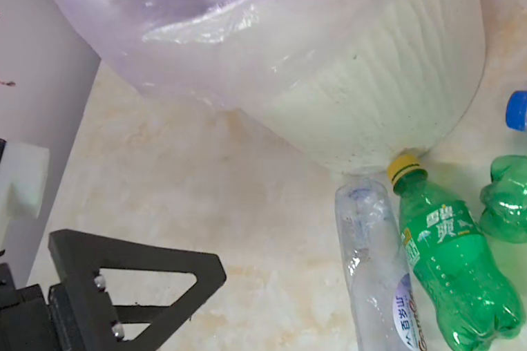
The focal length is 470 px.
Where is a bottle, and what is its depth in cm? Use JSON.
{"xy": [478, 304], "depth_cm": 32.5}
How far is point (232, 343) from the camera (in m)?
0.477
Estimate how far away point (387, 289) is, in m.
0.366
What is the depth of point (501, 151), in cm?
40.8
